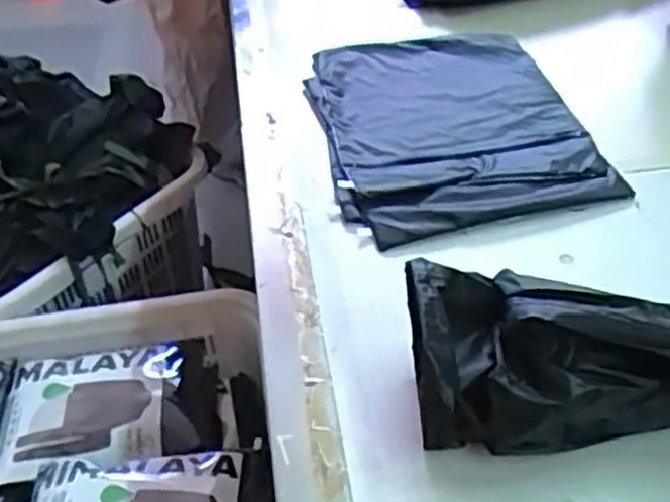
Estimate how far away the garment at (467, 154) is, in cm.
84.4
